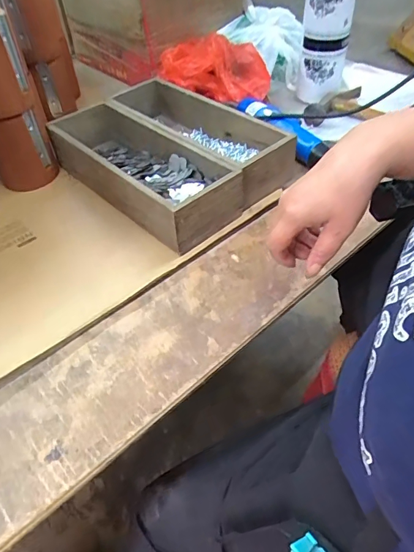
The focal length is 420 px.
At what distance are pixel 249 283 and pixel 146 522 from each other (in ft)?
1.13

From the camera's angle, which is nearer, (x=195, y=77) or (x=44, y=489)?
(x=44, y=489)

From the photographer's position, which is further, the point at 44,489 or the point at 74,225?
the point at 74,225

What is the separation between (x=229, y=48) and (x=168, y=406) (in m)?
0.63

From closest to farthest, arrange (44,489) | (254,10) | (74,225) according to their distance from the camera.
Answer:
(44,489)
(74,225)
(254,10)

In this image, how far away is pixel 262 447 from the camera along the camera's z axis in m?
0.46

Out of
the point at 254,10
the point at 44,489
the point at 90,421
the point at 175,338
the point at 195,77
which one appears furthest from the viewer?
the point at 254,10

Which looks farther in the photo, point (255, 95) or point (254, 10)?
point (254, 10)

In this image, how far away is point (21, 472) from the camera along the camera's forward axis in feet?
1.06

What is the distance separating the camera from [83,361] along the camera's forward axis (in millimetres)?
395

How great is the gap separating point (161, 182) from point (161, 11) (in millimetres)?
436

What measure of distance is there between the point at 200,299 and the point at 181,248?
0.06m

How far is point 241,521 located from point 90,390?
196 mm

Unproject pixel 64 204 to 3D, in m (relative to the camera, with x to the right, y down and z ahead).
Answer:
(-0.190, -0.096, 0.558)

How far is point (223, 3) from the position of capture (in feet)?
2.66

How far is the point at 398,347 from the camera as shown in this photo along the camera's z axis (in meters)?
0.23

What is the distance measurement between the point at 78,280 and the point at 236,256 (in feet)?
0.59

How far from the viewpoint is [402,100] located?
72.9 cm

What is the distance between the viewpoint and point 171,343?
402mm

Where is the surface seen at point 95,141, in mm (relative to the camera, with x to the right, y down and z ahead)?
(-169, -205, 635)

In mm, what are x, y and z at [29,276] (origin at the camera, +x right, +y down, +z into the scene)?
(-196, 0, 461)

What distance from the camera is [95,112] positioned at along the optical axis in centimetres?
62.3

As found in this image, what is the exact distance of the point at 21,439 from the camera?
1.128 ft
